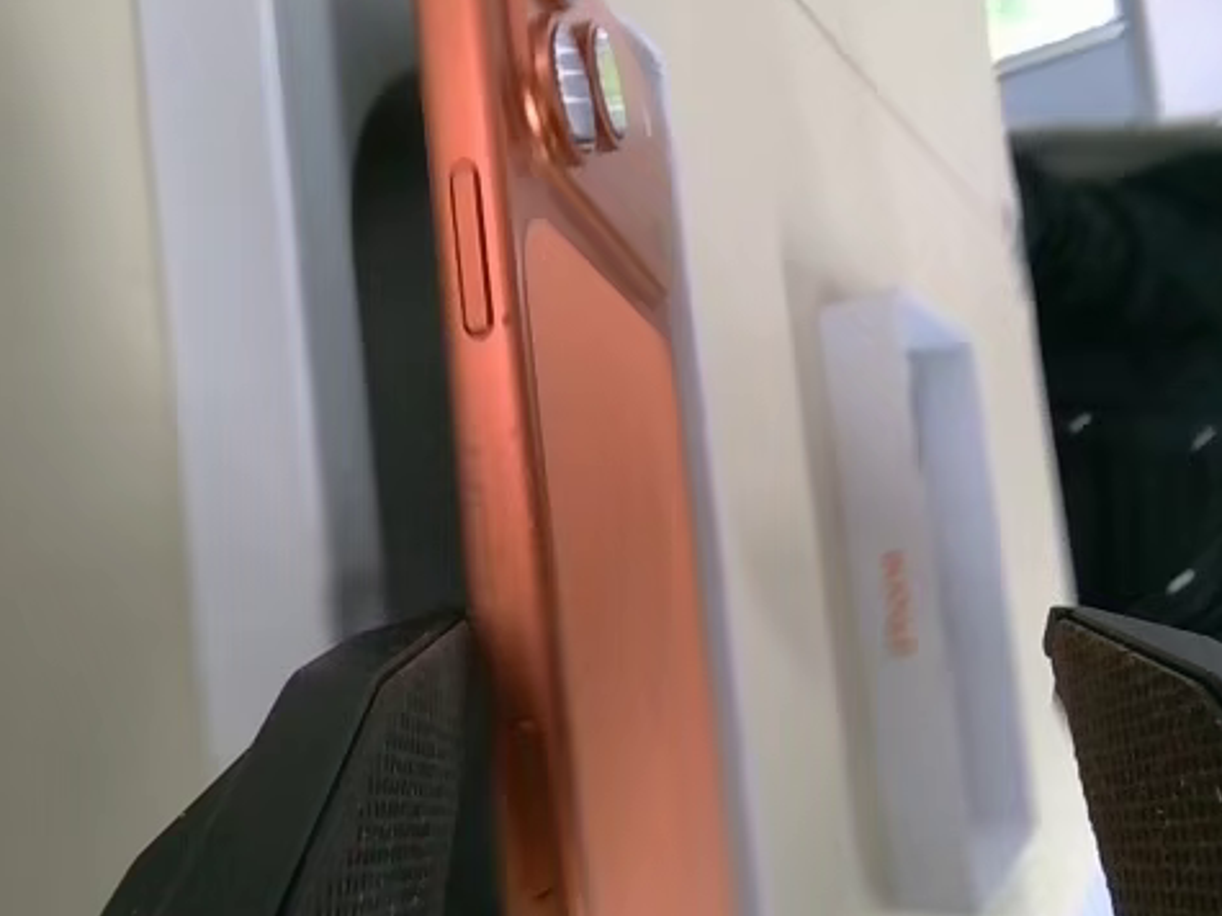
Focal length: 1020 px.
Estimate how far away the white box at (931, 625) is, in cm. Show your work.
True size: about 19.1 cm
Edges: (898, 293), (960, 915)
Size in pixels = sqrt((960 - 898)^2 + (915 - 293)^2) = 625 px
Distance from the camera = focal length * true size / size in pixels = 1020 * 19.1 / 625 = 31.2 cm
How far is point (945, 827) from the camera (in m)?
0.302
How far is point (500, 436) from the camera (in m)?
0.099
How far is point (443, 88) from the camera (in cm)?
10.2
